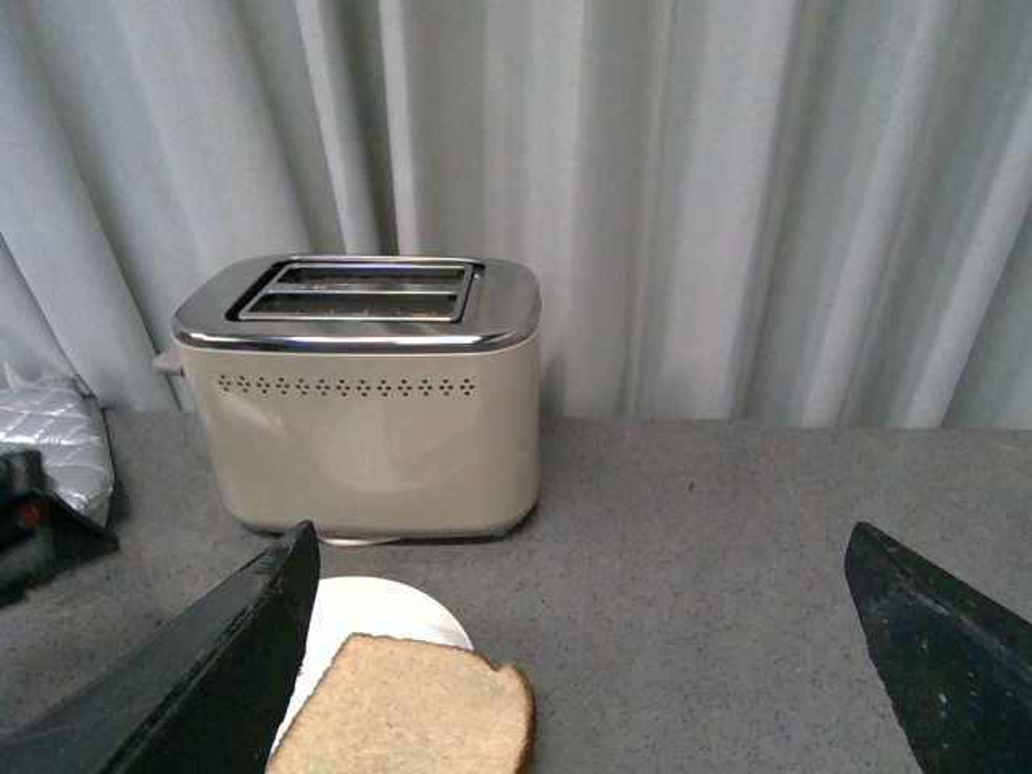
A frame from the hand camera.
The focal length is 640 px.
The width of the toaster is 23 cm.
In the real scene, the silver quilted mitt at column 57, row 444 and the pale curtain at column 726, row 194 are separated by 62 cm, point to point.
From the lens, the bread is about 36 cm away.
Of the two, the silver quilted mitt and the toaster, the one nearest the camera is the toaster.
